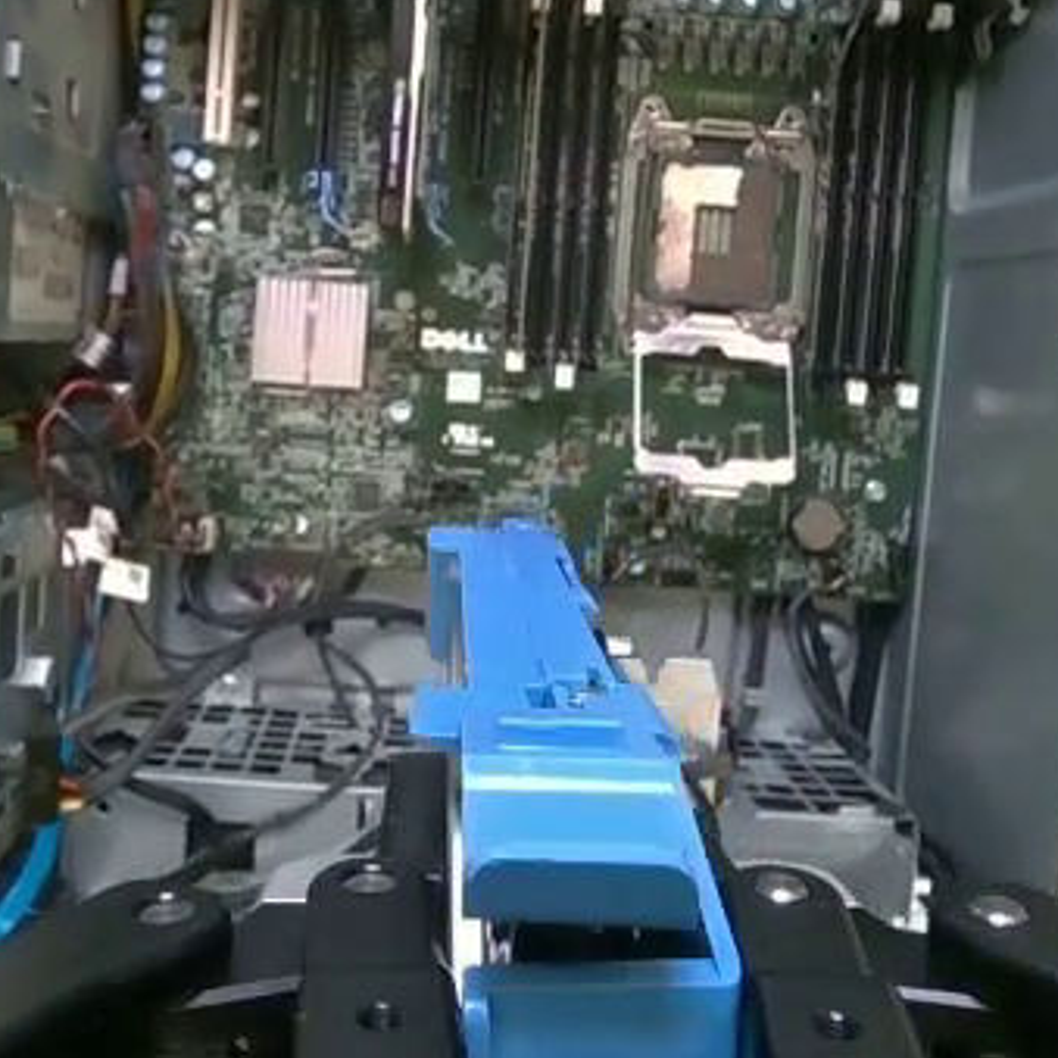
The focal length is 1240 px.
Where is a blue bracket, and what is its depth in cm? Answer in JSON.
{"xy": [578, 837], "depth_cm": 10.4}
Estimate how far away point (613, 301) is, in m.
0.496
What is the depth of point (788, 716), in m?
0.532
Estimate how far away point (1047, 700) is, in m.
0.386
